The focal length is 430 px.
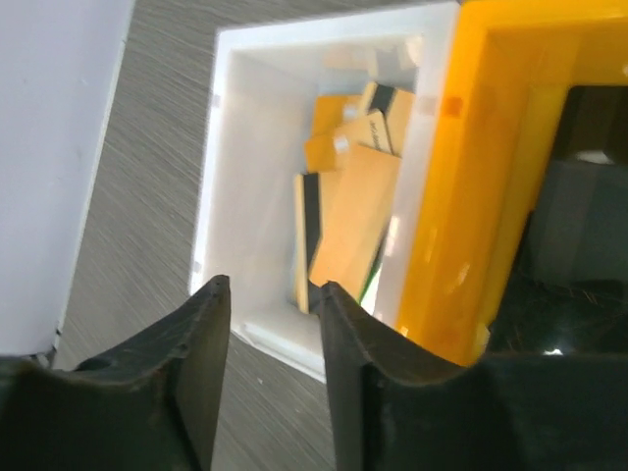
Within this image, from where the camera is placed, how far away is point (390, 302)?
0.159 meters

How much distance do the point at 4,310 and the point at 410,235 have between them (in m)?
0.578

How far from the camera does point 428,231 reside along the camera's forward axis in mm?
151

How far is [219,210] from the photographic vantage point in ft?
0.725

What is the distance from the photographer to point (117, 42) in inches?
15.98

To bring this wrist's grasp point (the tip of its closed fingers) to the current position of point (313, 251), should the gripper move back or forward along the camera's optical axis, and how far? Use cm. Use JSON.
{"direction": "forward", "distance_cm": 10.7}

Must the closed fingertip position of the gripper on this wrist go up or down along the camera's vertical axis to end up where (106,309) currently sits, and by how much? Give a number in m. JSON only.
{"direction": "down", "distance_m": 0.062}

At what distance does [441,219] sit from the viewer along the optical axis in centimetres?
14.9

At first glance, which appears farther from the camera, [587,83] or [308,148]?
[308,148]

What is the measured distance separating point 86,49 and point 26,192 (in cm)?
17.7

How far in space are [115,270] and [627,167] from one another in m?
0.416

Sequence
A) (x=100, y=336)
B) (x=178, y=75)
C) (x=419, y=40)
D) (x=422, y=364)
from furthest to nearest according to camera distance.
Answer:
(x=100, y=336) → (x=178, y=75) → (x=419, y=40) → (x=422, y=364)

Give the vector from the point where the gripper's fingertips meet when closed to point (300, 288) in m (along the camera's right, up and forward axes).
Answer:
(0.005, -0.016, 0.115)

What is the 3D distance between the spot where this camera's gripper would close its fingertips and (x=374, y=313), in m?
0.042

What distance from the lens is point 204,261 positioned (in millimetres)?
223

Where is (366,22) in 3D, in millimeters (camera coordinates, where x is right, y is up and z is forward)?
(20, 84, 168)

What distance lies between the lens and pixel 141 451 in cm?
5.9

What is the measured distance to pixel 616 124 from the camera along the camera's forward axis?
0.588 ft

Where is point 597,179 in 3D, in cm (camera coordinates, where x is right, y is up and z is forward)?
(11.6, 2.3, 18.2)

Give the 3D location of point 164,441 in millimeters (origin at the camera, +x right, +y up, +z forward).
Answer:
(-23, -32, 63)

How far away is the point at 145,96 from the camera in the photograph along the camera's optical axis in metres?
0.380

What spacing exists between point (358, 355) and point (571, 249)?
5.81 inches

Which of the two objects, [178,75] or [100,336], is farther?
[100,336]

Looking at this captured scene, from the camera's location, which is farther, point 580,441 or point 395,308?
point 395,308

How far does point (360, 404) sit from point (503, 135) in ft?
0.464

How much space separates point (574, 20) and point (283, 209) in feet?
0.547

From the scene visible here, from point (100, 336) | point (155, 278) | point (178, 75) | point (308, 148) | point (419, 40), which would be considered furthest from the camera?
point (100, 336)
